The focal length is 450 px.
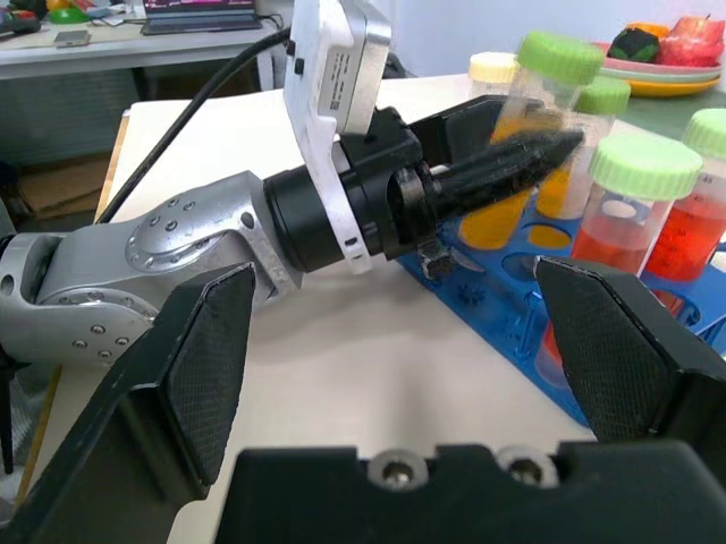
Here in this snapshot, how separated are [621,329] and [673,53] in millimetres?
702

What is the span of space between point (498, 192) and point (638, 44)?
0.568m

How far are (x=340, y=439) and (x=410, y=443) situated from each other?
0.030 meters

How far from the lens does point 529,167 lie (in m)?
0.191

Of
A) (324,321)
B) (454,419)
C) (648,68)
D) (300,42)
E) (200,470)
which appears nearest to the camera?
(200,470)

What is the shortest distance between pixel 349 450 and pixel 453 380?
0.180m

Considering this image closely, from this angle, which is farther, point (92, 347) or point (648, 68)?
point (648, 68)

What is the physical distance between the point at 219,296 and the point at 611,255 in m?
0.152

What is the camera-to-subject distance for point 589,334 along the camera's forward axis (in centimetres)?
8.1

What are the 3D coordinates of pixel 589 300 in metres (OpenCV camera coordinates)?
(0.042, 0.005, 0.081)

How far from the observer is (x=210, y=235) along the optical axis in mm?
179

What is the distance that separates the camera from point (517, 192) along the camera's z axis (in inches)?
7.79

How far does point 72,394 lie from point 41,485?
200 millimetres

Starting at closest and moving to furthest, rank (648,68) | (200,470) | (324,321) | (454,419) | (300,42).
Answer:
(200,470) → (300,42) → (454,419) → (324,321) → (648,68)

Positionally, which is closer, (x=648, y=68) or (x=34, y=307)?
(x=34, y=307)

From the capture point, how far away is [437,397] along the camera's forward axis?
0.213 meters

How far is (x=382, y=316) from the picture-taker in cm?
25.9

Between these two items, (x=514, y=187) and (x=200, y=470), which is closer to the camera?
(x=200, y=470)

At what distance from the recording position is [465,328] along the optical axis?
9.97 inches

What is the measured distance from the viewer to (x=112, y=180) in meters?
0.408

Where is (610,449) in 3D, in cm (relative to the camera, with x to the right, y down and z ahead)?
(2.7, 1.9, 4.9)

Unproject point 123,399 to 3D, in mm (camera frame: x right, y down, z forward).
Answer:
(-31, 17, 59)

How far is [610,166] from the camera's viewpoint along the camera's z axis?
160mm
